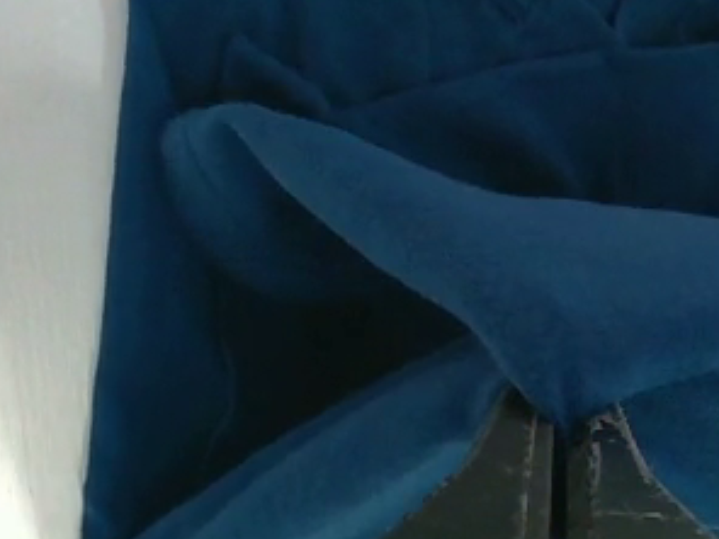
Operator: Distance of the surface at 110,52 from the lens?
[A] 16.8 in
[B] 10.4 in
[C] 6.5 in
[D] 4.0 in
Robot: B
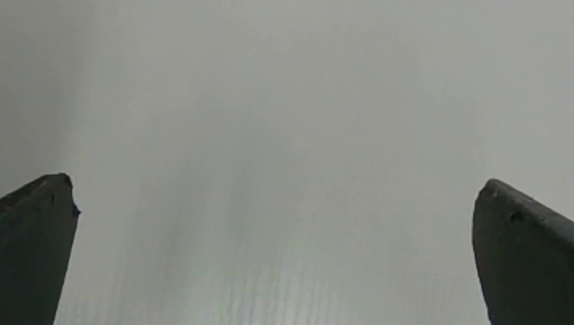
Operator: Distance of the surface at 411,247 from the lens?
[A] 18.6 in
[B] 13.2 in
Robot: B
